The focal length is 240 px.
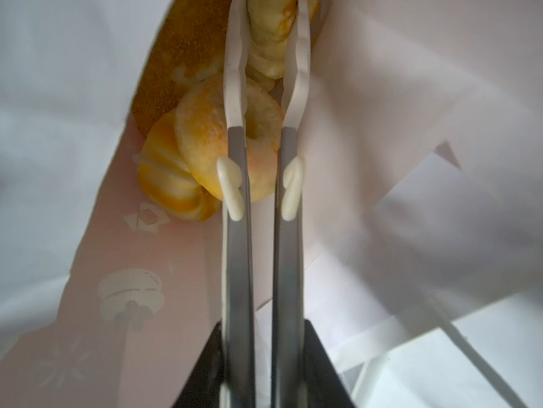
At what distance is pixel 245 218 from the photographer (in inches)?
3.23

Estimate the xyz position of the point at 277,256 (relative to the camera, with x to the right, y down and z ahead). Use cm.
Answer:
(0.2, 1.6, 7.9)

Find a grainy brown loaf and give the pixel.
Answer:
(177, 58)

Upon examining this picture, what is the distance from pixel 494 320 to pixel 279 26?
0.577 ft

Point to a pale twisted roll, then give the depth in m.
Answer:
[268, 44], 0.126 m

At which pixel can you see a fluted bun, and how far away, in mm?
(162, 177), 185 mm

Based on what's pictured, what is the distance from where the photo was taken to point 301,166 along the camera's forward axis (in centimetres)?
8.1

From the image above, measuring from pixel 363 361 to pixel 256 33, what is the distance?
20.0 centimetres

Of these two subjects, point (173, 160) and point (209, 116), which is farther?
point (173, 160)

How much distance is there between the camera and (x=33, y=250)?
0.224 feet

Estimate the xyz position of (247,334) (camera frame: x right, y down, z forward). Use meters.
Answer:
(-0.007, 0.037, 0.074)

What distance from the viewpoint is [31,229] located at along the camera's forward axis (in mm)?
62

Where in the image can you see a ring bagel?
(203, 136)

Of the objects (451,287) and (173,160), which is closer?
(451,287)

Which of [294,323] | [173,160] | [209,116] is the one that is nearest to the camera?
[294,323]

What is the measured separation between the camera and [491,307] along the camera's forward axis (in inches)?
5.07

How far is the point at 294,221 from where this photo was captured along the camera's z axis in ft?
0.265

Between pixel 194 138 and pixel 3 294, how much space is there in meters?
0.099

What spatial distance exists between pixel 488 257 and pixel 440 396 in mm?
78

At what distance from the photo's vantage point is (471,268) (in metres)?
0.134

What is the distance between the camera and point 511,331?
0.124 m
